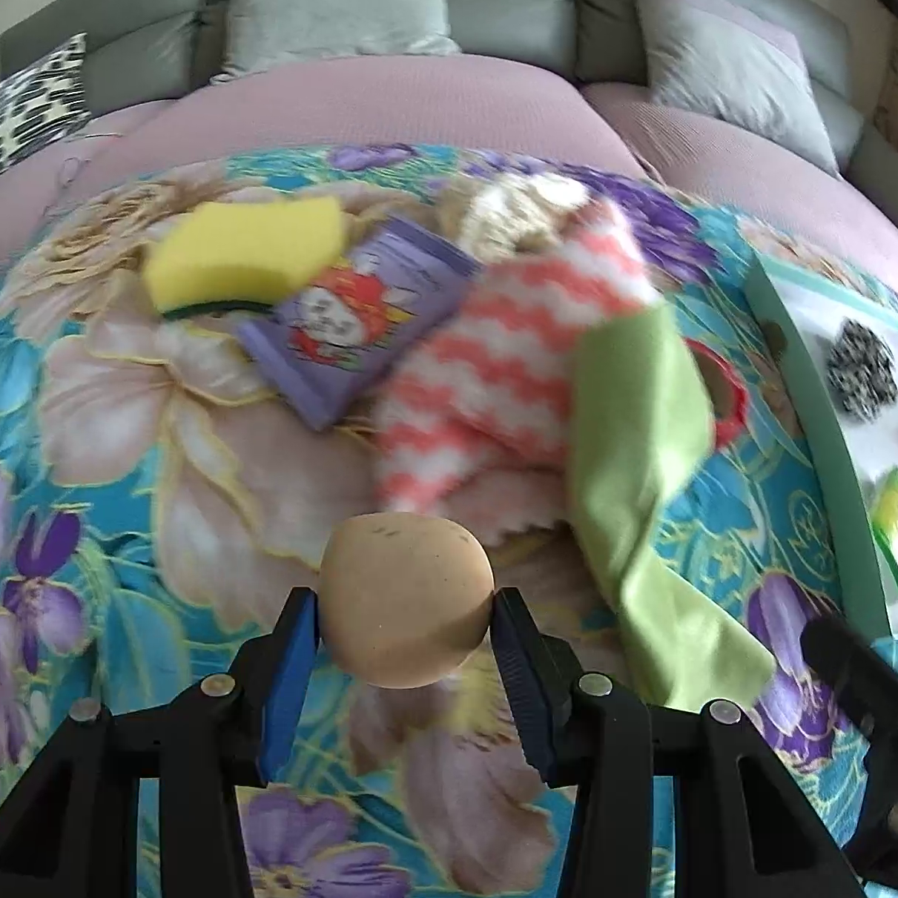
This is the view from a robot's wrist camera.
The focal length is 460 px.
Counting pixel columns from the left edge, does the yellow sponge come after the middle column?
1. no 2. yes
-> 1
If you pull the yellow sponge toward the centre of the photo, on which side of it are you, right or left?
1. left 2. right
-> 2
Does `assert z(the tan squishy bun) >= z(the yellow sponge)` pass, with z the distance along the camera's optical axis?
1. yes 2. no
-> 2
